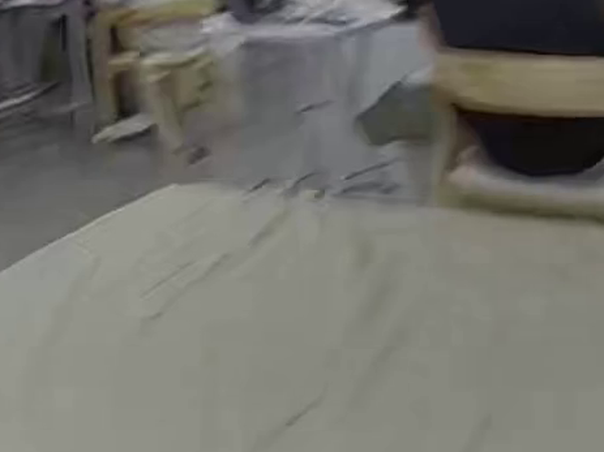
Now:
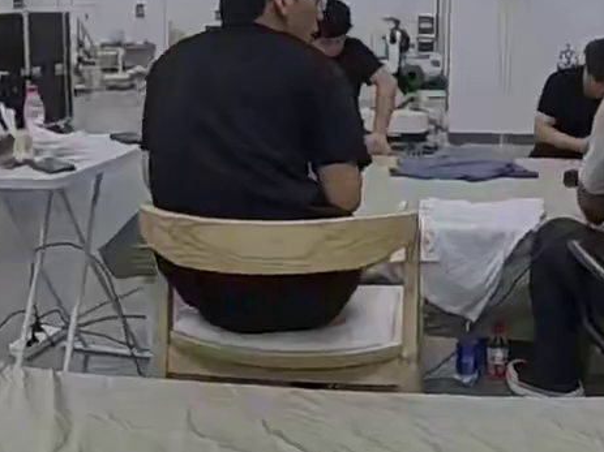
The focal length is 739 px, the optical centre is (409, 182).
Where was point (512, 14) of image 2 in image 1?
out of view
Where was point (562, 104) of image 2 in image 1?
out of view
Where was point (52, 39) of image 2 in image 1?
out of view
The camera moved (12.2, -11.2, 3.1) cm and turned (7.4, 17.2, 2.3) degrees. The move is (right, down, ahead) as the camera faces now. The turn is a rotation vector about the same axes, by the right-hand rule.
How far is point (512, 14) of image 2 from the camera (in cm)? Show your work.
Same point in image 1: out of view, so can't triangulate
Estimated depth ≈ 651.0 cm
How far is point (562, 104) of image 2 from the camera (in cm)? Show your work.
Same point in image 1: out of view, so can't triangulate
Estimated depth ≈ 330.5 cm
